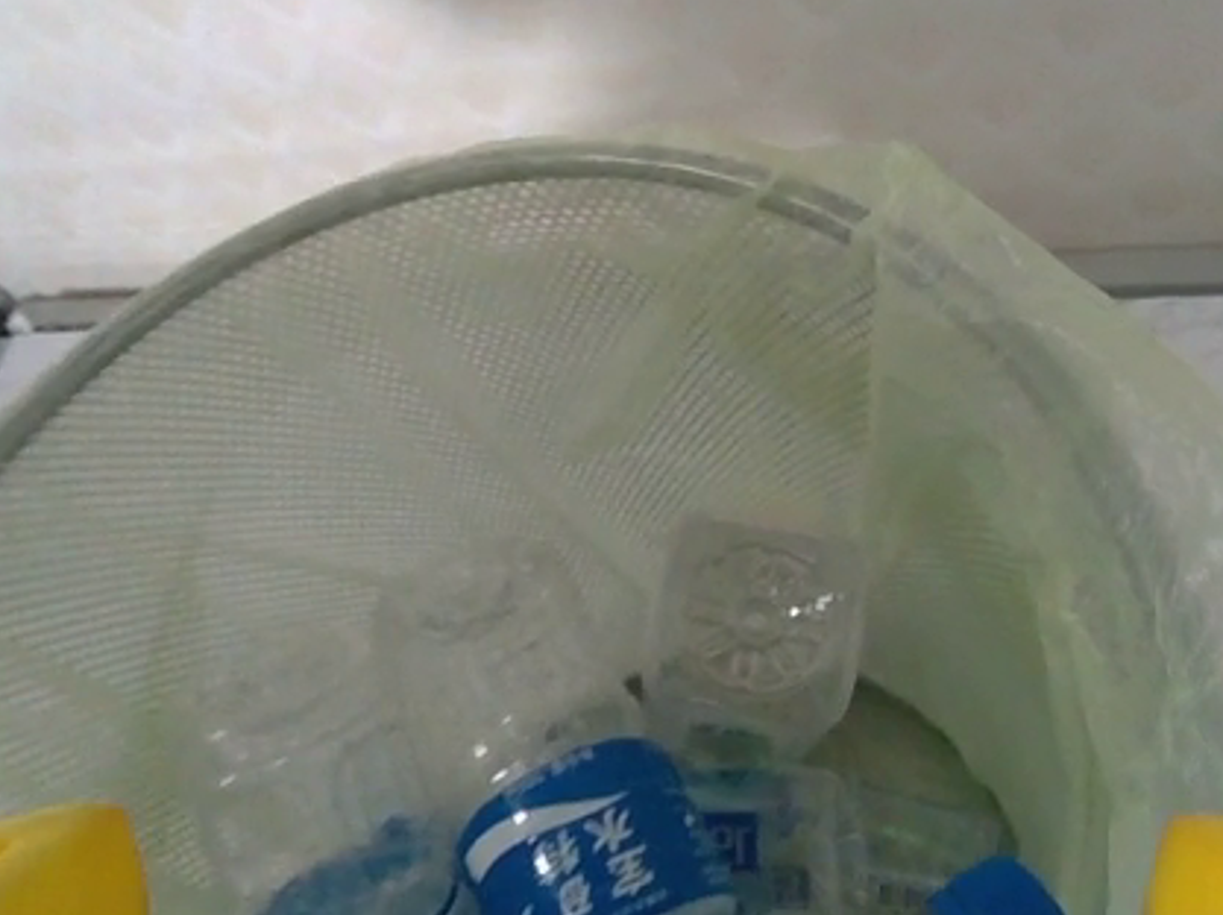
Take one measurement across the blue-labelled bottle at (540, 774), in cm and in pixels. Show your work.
Actual span: about 5.4 cm
Endpoints: (451, 810), (641, 734)
Apparent span = sqrt((641 - 451)^2 + (810 - 734)^2) = 205 px
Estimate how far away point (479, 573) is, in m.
0.346
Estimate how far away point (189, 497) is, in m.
0.288
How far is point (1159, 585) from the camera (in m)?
0.153
